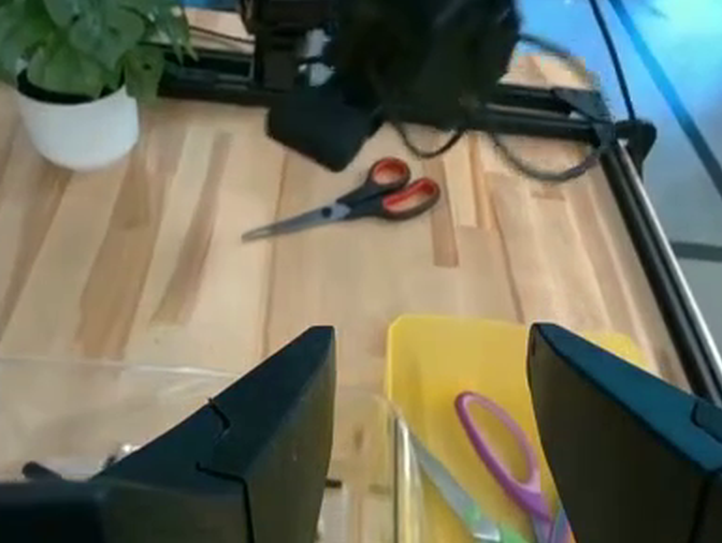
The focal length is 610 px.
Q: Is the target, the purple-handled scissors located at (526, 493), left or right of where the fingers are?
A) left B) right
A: B)
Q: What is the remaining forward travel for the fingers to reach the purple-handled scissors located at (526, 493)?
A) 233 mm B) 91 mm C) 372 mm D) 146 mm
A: A)
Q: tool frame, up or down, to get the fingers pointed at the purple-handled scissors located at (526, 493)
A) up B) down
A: B)
